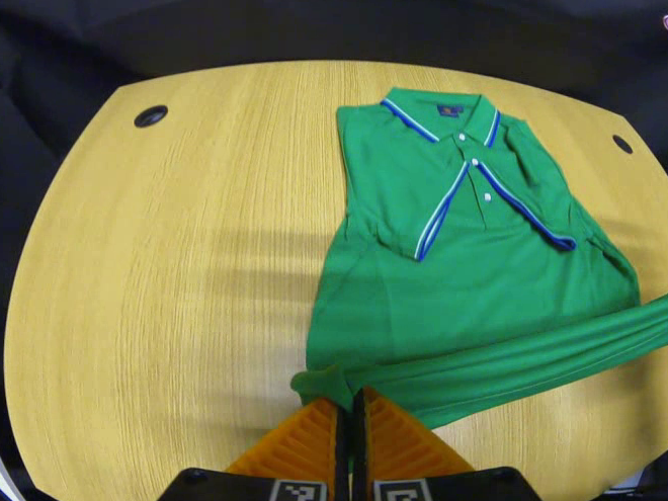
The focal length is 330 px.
Input: Judging by depth only, is the spot at 206,77 nearer to the viewer than the spot at 189,370? Yes or no?
Output: no
Input: Of the spot at 441,415 and the spot at 323,295, which has the smaller depth?
Output: the spot at 441,415
Input: I'm checking: the spot at 161,430 further than 96 millimeters from the camera? Yes or no?
Output: yes
Input: I want to know how far the spot at 426,294 is from the spot at 487,335.
Output: Looks like 69 millimeters.
Input: i need the depth for the spot at 426,294
Output: Estimated at 269 millimeters.
Input: I'd like the distance from the camera to the spot at 487,335.
Output: Roughly 249 millimeters from the viewpoint.
Input: For the log: distance between the spot at 206,77 and the spot at 189,370?
Output: It comes to 499 millimeters.
